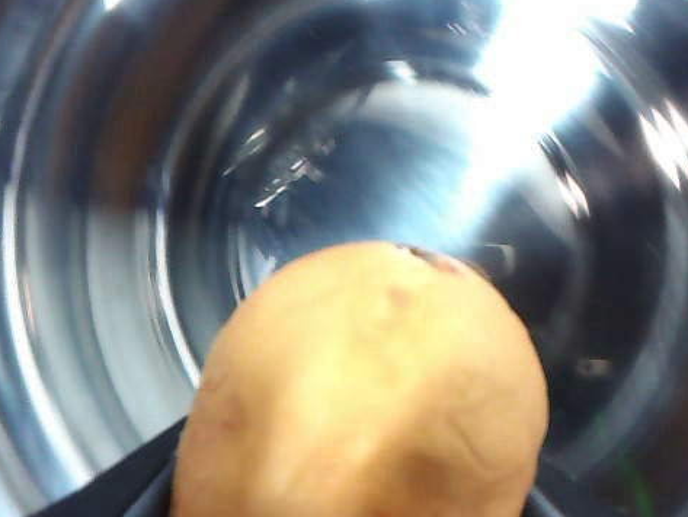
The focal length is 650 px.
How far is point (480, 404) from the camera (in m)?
0.084
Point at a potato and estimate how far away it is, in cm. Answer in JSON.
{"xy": [364, 437], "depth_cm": 7.8}
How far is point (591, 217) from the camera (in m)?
0.237
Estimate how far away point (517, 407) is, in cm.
8.8
